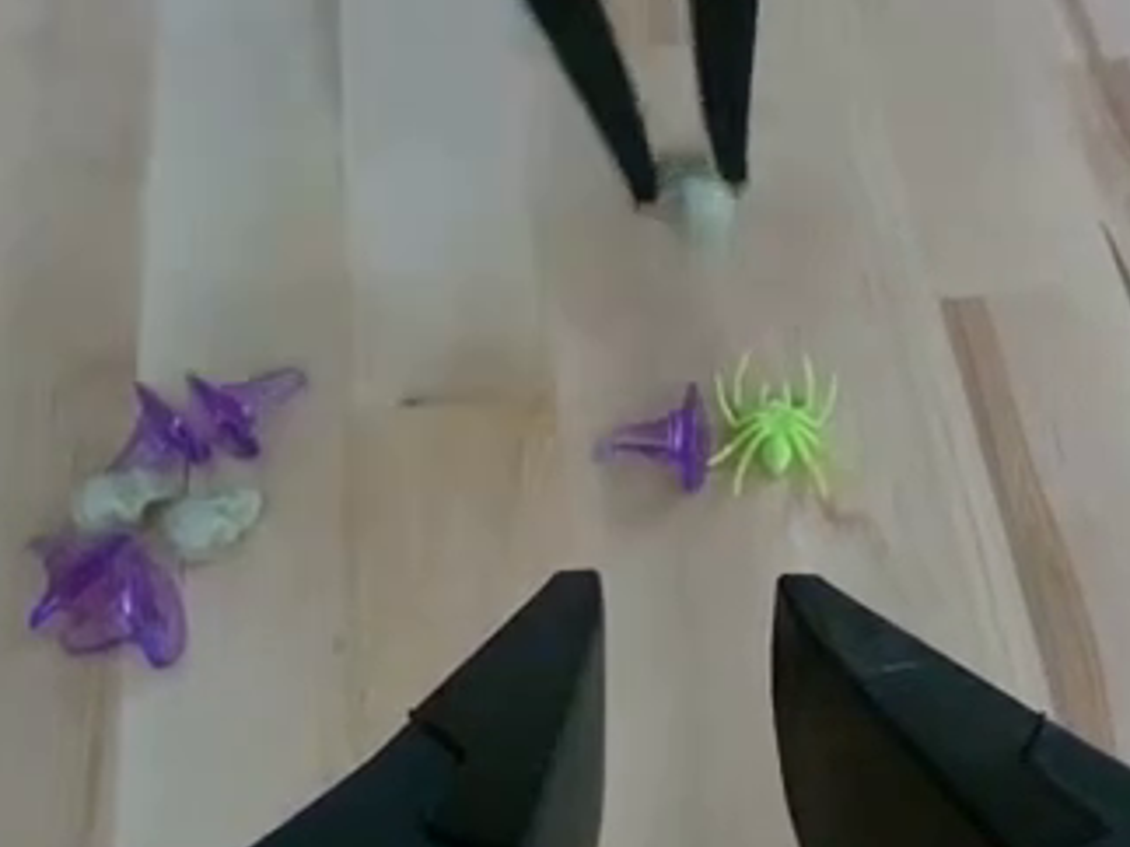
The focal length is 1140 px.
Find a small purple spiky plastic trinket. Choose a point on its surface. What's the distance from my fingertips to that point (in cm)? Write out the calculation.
Where the fingertips would meet: pixel (715, 637), depth ≈ 10.9 cm
Small purple spiky plastic trinket: pixel (669, 439), depth ≈ 23.7 cm
Ahead = object depth − fingertip depth = 23.7 − 10.9 = 12.8 cm
Right of the fingertips ≈ 0.3 cm
Down from the fingertips ≈ -1.9 cm
Distance = √(ahead² + right² + down²) = √(12.8² + 0.3² + (-1.9)²) = 12.9 cm
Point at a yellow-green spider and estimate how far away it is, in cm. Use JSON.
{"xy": [771, 428], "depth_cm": 23.8}
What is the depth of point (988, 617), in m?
0.22
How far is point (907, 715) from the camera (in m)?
0.08
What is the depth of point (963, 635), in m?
0.22
